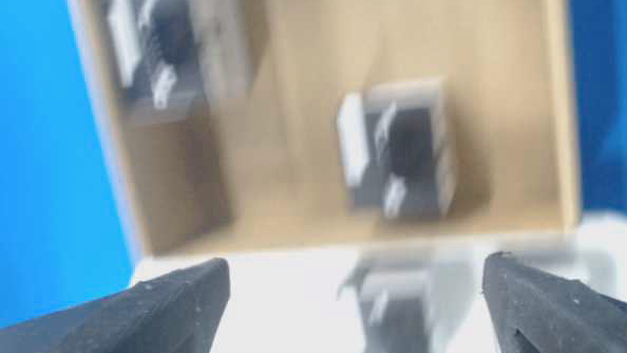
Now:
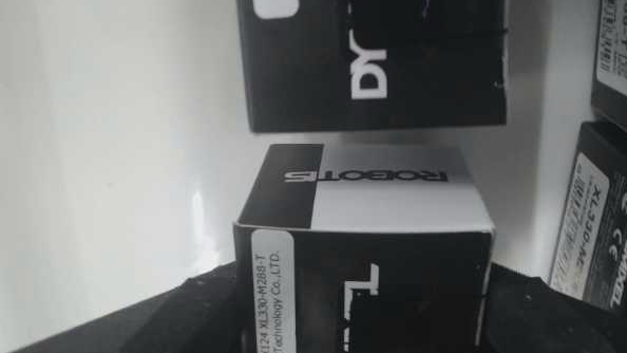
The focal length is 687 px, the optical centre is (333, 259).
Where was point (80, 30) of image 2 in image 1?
[286, 328]
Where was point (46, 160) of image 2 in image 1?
out of view
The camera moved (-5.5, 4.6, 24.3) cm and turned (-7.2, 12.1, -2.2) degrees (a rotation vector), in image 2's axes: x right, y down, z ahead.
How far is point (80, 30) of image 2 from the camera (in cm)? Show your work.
Match in image 1: (286, 328)
Lens distortion: small
Corrected for the turn = (286, 328) rotated by (7.2, -12.1, 2.2) degrees = (135, 237)
Disparity in y = 237 - 30 = 207 px
Pixels from centre = 237 - 259 = -22 px
Depth = (focal length * move down - pixels from centre * move ahead) / disparity = (687 * 4.6 - (-22) * 24.3) / 207 = (3160.2 - (-534.6)) / 207 = 3694.8 / 207 = 17.8 cm
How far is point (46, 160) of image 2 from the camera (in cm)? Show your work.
Match in image 1: out of view, so can't triangulate
Estimated depth ~ 19.2 cm
